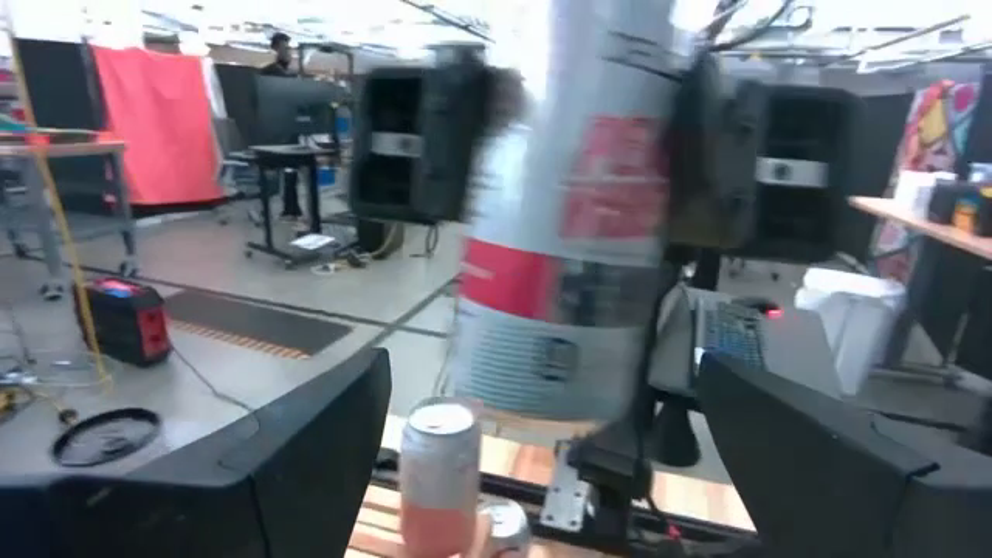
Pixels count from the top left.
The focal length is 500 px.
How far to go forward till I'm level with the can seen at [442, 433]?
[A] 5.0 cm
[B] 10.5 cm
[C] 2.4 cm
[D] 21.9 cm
[D] 21.9 cm
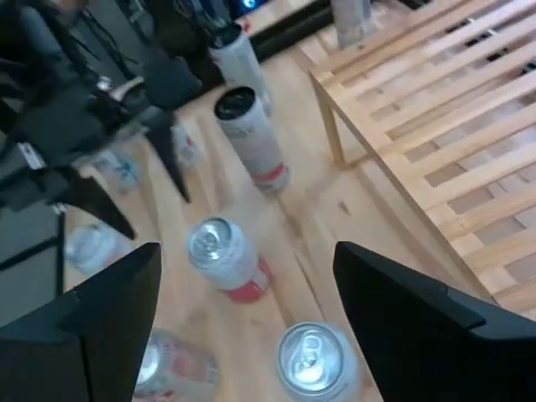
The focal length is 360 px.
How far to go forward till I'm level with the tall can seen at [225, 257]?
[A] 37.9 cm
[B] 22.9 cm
[B] 22.9 cm
